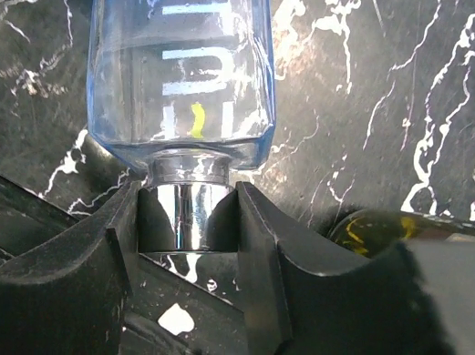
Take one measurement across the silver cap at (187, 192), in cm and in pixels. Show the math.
Real size ≈ 3.2 cm
Edges: (187, 154), (188, 251)
Size in pixels = sqrt((188 - 187)^2 + (251 - 154)^2) = 97 px
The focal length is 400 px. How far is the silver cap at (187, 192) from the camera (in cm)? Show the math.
Distance from the camera = focal length * real size / size in pixels = 400 * 3.2 / 97 = 13.2 cm
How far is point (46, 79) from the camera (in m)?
0.223
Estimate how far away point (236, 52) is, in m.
0.133
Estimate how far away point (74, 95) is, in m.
0.225
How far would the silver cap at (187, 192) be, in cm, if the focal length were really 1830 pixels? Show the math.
Distance from the camera = focal length * real size / size in pixels = 1830 * 3.2 / 97 = 60.4 cm
